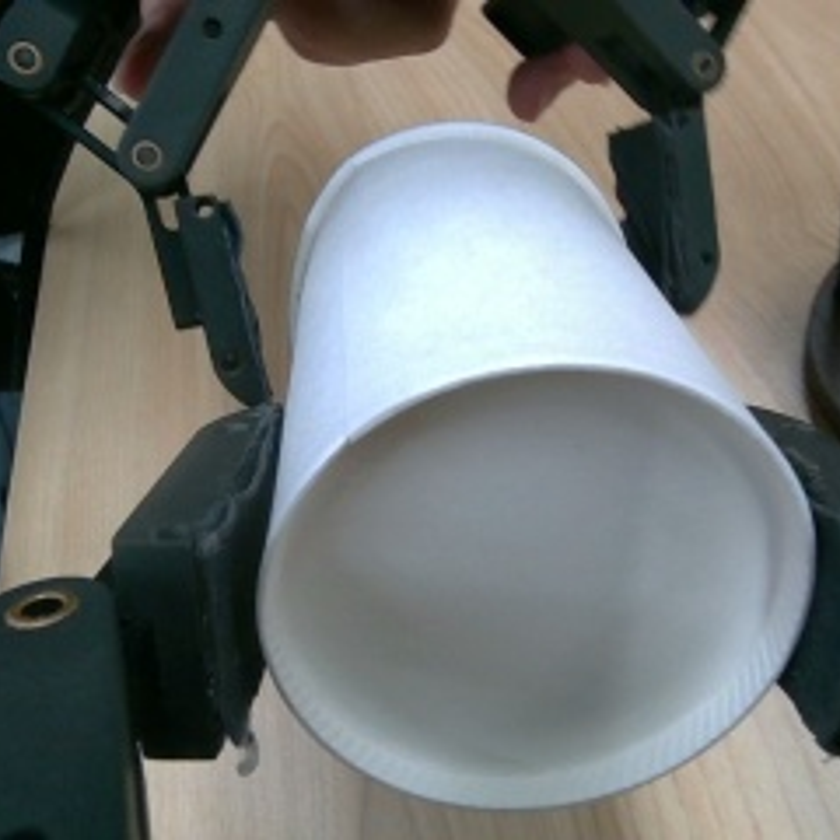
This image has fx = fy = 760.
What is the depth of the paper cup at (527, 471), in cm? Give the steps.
Actual span ~ 4.9 cm
Opposite edges: (283, 443), (801, 503)
Span in the image = sqrt((801 - 283)**2 + (503 - 443)**2) = 521 px
Depth = focal length * actual span / span in the image = 760 * 4.9 / 521 = 7.1 cm
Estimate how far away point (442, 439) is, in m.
0.066
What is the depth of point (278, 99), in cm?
39.1
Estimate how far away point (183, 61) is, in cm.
13.1
